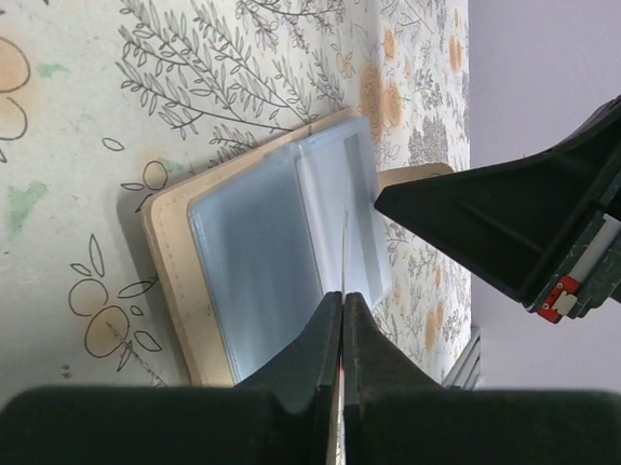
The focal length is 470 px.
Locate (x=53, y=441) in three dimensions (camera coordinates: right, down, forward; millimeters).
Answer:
(-17, 14, 32)

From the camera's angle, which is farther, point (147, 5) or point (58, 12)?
point (147, 5)

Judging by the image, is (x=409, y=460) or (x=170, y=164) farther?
(x=170, y=164)

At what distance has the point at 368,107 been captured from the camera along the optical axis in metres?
0.271

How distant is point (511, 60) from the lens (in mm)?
615

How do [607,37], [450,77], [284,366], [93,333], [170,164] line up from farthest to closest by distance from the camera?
[607,37], [450,77], [170,164], [93,333], [284,366]

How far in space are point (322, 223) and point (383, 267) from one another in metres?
0.081

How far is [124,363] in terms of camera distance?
0.390 ft

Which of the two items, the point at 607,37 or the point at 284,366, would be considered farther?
the point at 607,37

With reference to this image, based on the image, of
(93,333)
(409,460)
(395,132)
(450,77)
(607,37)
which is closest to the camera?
(409,460)

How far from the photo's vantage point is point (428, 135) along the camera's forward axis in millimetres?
401

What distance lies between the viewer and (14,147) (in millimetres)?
97

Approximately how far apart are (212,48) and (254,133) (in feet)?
0.105

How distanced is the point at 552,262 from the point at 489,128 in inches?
19.52

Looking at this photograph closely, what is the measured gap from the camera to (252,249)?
0.504 feet

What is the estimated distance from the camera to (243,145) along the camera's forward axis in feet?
0.536

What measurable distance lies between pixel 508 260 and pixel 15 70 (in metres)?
0.185

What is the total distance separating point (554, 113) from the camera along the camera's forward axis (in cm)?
59.3

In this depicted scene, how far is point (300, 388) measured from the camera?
75 millimetres

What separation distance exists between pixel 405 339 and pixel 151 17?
272 millimetres

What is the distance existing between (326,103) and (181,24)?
96 mm

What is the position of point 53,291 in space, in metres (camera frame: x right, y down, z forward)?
(-0.055, 0.013, 0.103)

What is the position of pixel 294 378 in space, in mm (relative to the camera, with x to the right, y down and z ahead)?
(-3, 25, 80)
